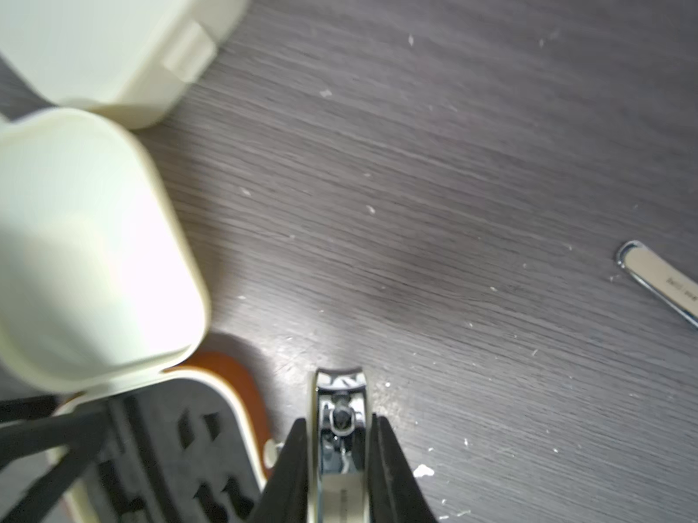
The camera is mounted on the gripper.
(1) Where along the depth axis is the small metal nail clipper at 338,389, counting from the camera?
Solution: 8.9 cm, roughly.
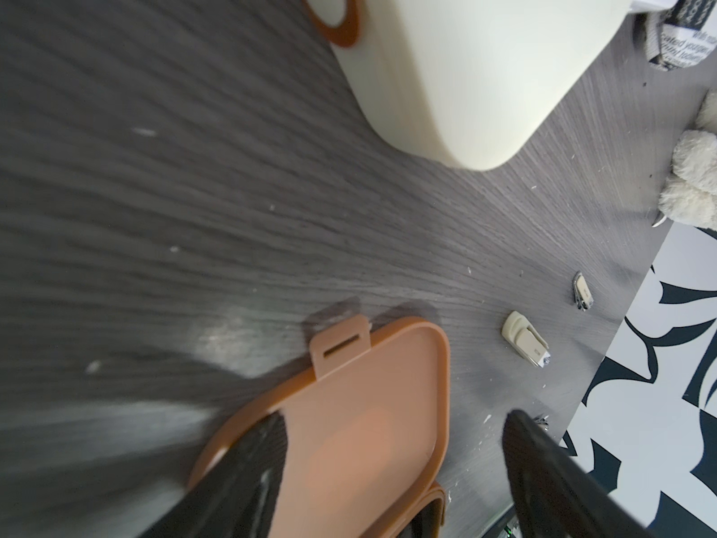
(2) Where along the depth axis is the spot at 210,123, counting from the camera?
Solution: 6.3 cm, roughly.
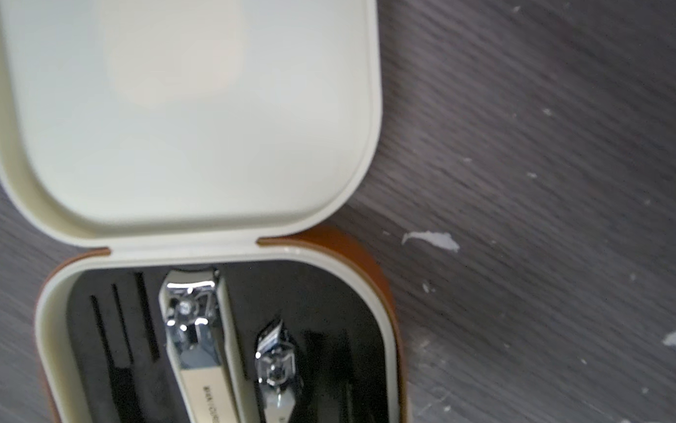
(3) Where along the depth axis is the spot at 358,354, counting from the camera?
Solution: 9.4 cm, roughly.
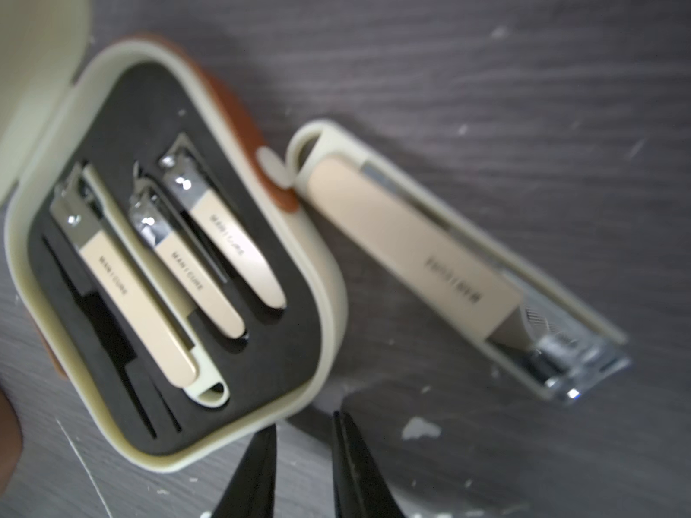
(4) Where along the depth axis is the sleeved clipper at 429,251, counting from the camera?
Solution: 7.0 cm, roughly.
